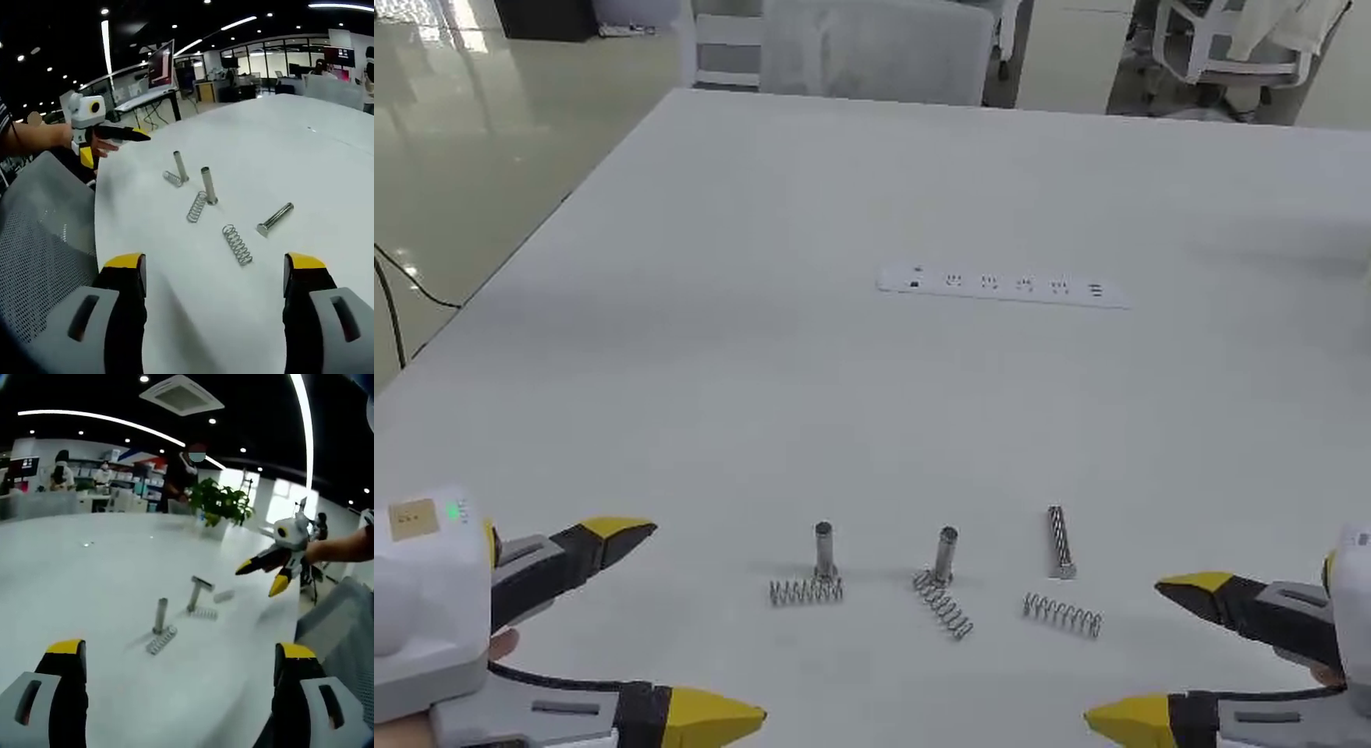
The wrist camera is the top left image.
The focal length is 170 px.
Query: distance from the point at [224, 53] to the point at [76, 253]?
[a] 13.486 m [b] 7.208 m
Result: b
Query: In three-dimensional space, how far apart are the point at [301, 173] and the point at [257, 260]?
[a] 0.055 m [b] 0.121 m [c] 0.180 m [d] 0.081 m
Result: c
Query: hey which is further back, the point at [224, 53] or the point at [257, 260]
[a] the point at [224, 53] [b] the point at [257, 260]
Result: a
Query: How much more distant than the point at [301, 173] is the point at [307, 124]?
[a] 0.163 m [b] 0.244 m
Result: a
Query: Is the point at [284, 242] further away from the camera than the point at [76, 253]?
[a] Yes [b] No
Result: b
